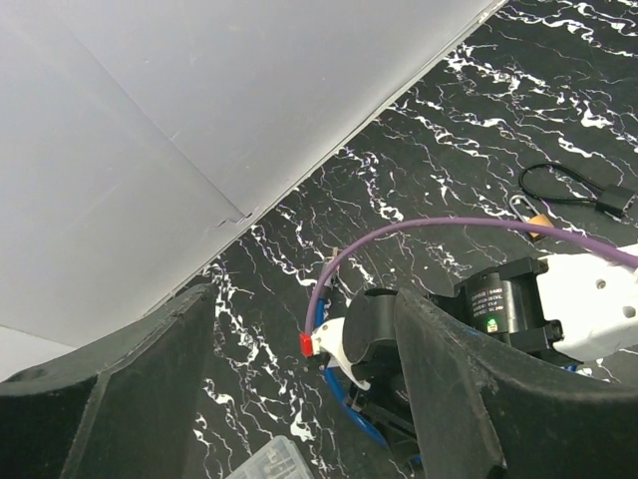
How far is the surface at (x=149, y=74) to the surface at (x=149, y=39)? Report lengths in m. Straight line: 0.043 m.
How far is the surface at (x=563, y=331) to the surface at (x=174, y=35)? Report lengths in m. Straight line: 0.537 m.
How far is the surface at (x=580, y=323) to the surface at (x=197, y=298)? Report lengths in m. Straight line: 0.240 m.
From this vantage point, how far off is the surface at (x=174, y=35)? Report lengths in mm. 543 mm.
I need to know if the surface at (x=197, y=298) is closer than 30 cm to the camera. yes
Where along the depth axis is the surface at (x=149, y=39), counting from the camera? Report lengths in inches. Somewhere near 20.8 in.
